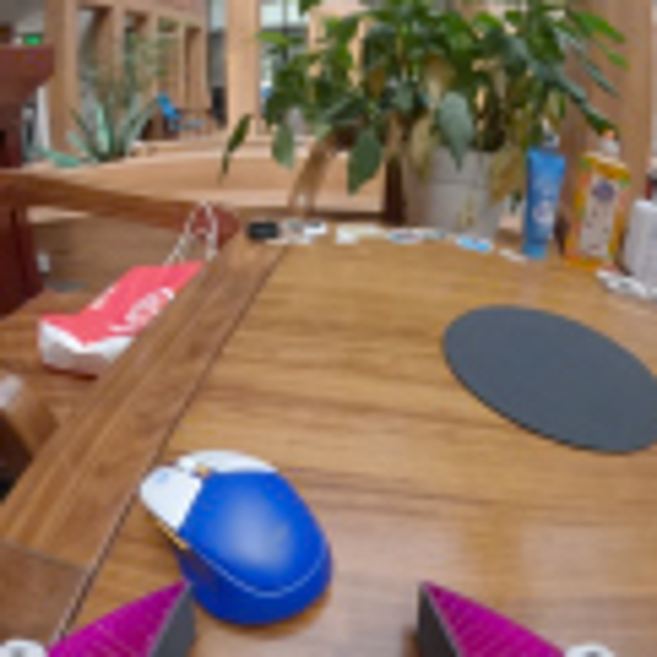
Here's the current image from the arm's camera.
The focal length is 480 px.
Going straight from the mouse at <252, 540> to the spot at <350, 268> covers 40 centimetres.
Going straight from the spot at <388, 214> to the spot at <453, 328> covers 106 centimetres.
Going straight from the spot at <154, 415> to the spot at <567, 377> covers 32 centimetres.
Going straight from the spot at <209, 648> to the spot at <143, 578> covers 5 centimetres.
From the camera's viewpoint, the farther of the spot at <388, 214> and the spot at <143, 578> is the spot at <388, 214>.
